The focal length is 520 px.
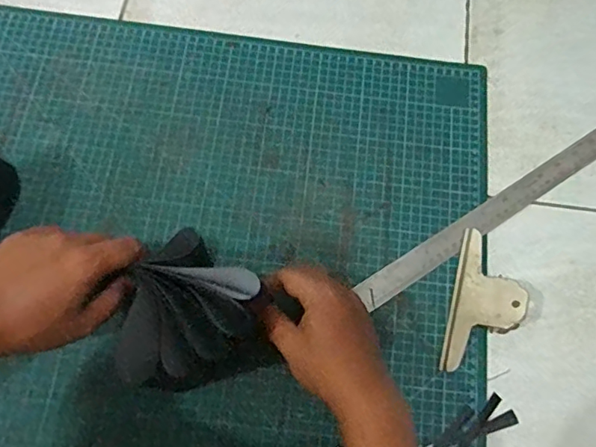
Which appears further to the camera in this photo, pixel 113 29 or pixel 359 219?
pixel 113 29

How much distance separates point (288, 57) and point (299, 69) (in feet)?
0.065

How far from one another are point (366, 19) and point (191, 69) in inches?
8.38

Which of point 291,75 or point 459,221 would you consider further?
point 291,75

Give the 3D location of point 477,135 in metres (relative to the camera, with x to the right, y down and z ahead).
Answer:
(0.195, -0.096, 0.557)

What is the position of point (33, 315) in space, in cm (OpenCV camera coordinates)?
(-17.9, 6.2, 35.5)

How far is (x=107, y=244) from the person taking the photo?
1.266 feet

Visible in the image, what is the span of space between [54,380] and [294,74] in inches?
15.43

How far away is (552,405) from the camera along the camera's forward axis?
1.571 ft

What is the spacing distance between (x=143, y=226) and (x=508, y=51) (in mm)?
452

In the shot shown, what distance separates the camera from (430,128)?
0.560m

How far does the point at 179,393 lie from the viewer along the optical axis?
0.472m

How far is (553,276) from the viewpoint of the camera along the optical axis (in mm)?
512

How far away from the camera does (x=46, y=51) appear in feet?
1.901

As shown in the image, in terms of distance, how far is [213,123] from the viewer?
557mm

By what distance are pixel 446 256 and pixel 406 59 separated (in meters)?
0.233

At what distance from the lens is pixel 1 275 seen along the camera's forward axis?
36.6cm

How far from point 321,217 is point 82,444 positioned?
300mm

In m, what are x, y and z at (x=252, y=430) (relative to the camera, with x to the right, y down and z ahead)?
(-0.041, 0.188, 0.469)

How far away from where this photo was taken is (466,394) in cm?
47.6
